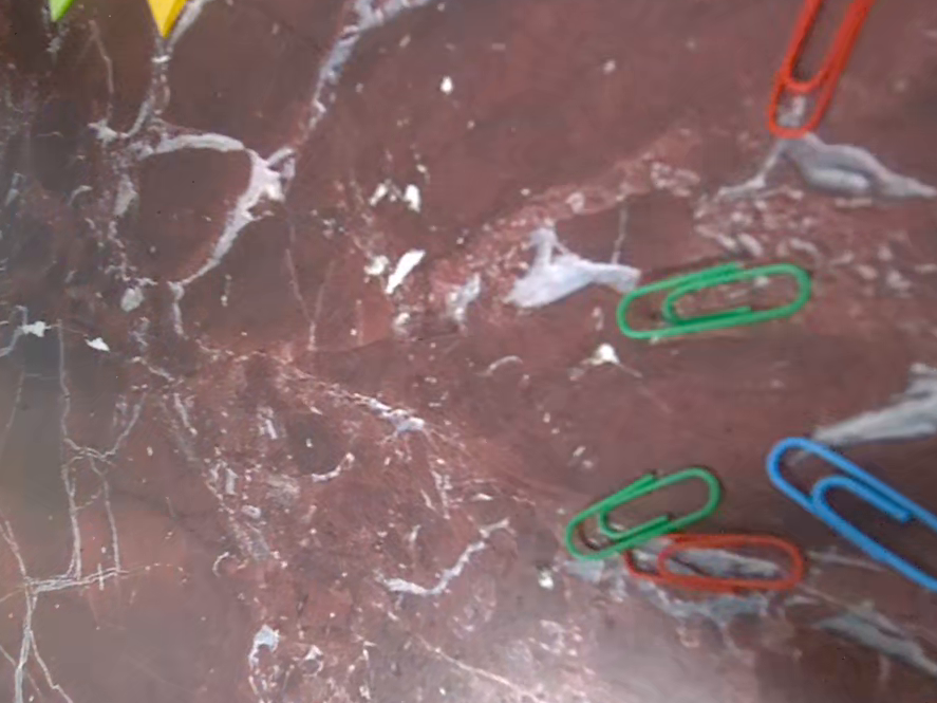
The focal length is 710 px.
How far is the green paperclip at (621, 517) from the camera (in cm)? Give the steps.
Physical size ≈ 2.9 cm
Edge pixels: (565, 540), (717, 480)
Size in pixels = √((717 - 565)² + (540 - 480)²) = 163 px
Depth = focal length · physical size / size in pixels = 710 · 2.9 / 163 = 12.6 cm
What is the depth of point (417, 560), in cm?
16.2
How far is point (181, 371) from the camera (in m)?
0.222
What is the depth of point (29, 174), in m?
0.286
